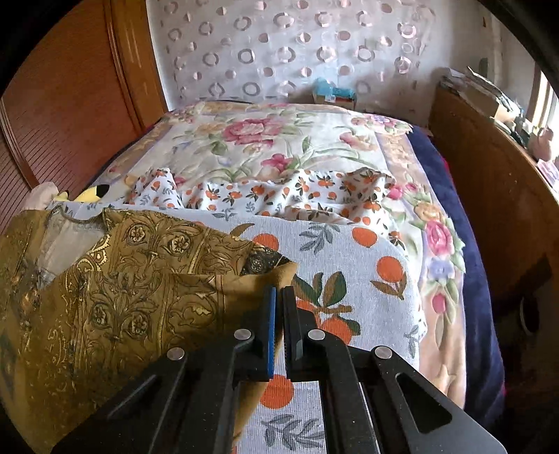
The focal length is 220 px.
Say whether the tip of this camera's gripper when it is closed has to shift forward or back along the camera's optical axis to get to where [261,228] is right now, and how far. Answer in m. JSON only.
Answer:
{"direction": "forward", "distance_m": 0.031}

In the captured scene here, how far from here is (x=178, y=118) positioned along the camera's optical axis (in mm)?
945

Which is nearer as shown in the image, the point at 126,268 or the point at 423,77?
the point at 126,268

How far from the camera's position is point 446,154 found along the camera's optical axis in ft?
3.699

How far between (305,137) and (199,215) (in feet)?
2.383

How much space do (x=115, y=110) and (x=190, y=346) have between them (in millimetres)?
1239

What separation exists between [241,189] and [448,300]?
604mm

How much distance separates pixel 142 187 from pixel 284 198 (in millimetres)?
435

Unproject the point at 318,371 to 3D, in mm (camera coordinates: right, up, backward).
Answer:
(13, -46, -62)

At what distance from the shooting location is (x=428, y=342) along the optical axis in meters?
0.318

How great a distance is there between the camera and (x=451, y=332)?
1.037ft

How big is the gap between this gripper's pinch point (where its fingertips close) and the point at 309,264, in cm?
2.9

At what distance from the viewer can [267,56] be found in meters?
1.253

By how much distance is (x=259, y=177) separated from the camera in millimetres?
627

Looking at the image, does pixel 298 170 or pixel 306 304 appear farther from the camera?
pixel 298 170

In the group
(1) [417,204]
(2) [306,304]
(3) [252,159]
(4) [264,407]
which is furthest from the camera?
(3) [252,159]

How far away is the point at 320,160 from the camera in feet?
2.209

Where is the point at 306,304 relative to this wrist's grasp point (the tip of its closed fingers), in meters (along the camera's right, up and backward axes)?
(0.016, -0.004, 0.004)

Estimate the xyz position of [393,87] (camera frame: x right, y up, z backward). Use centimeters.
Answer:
(88.8, 115.3, -121.6)

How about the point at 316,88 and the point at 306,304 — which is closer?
the point at 306,304

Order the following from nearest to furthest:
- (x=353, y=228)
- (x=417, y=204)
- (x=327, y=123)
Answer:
(x=353, y=228) → (x=417, y=204) → (x=327, y=123)

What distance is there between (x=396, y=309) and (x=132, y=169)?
2.953 feet

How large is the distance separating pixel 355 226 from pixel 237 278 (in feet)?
0.318

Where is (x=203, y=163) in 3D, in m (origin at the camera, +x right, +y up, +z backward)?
(-0.259, 0.249, -0.690)

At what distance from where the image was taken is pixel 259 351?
0.069 m

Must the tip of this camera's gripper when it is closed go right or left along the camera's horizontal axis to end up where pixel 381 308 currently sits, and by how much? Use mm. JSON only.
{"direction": "right", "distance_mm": 62}

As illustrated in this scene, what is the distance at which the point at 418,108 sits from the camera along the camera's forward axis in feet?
4.175
